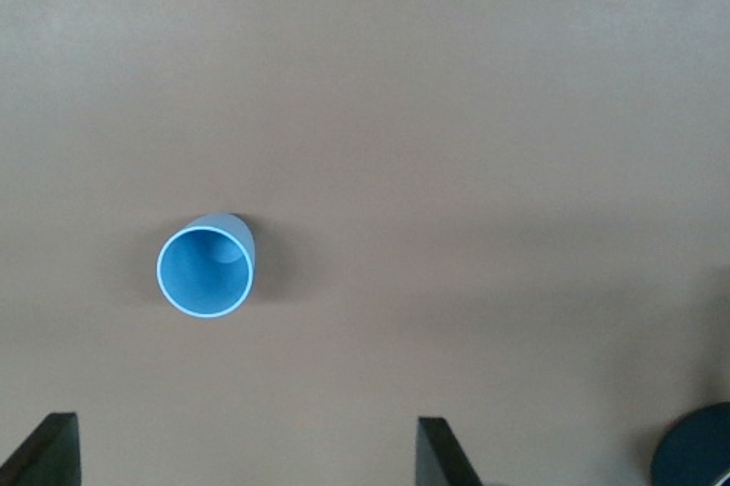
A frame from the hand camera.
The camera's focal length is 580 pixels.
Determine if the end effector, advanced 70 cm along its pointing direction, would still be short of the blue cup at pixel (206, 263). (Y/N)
N
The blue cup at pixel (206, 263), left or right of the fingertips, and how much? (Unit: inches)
left 2.6 in
